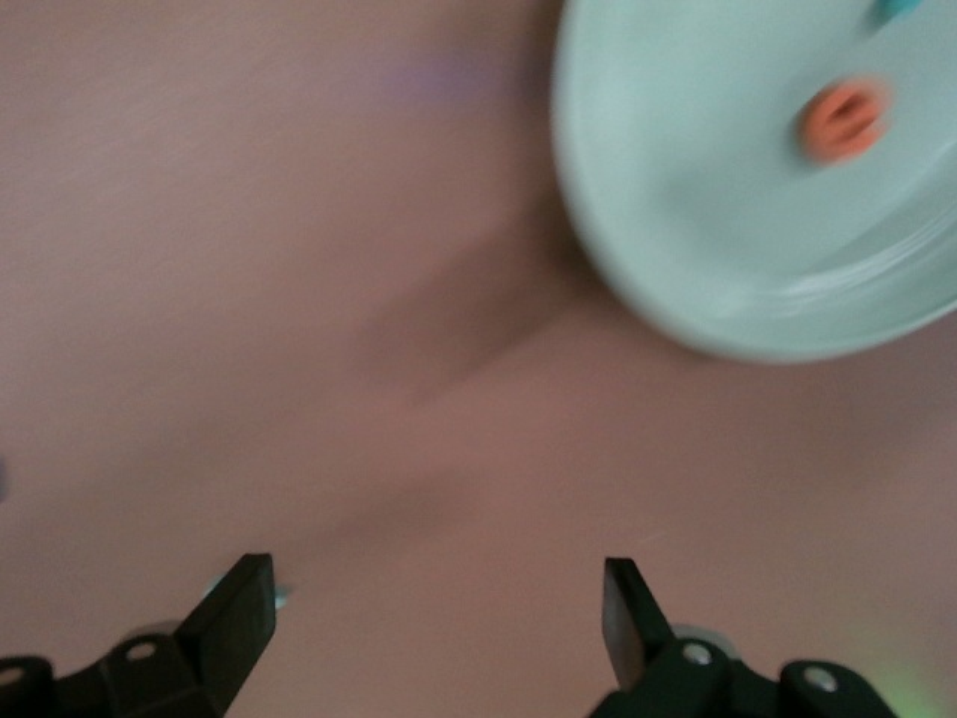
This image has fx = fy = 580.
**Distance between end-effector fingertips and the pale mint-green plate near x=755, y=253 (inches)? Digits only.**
6.6

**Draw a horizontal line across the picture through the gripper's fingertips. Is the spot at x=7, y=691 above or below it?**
below

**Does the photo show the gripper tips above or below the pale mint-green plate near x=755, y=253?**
below

